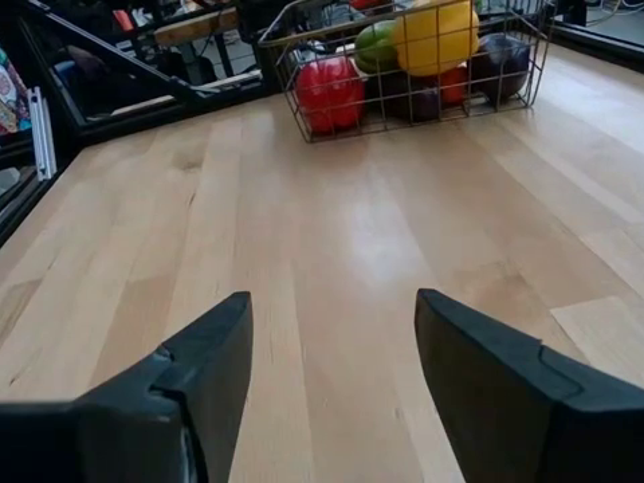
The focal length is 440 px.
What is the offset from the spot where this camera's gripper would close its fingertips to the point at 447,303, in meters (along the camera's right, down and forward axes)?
(0.024, -0.005, -0.012)

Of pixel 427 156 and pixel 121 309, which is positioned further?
pixel 427 156

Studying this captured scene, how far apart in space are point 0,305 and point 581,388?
0.448m

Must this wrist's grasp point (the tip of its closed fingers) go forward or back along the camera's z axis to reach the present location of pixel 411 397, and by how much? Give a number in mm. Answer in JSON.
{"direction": "forward", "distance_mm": 114}

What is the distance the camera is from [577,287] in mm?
259

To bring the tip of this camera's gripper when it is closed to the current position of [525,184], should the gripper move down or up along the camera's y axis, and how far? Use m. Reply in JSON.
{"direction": "up", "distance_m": 0.063}

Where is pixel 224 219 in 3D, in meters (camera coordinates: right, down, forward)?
(-0.091, -0.021, 0.404)

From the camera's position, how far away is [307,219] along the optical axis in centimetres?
37.5

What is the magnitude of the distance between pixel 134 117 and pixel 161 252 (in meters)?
0.434

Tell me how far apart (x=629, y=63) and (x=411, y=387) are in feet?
1.505

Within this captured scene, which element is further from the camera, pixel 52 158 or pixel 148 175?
pixel 52 158

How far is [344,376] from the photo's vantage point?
9.51 inches

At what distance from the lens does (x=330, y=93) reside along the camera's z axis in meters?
0.493

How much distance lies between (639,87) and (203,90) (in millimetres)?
574

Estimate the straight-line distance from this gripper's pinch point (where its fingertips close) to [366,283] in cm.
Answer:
19.0

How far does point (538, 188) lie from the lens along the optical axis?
342 millimetres

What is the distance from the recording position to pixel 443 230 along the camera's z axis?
0.325 m

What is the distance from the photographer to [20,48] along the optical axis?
61.2 cm

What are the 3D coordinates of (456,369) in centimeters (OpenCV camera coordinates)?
(2.6, 2.5, 8.6)

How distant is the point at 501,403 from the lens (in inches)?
2.81

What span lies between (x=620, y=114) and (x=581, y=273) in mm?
218

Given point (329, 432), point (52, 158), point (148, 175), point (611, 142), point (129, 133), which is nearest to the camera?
point (329, 432)

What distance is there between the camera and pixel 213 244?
1.227ft

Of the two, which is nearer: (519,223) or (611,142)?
(519,223)

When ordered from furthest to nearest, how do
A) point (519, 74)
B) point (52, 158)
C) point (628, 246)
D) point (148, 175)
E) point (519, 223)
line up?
point (52, 158) > point (148, 175) > point (519, 74) > point (519, 223) > point (628, 246)

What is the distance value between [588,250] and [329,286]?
0.163 m

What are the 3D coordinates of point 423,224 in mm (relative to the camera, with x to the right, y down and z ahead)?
(76, -13, 336)
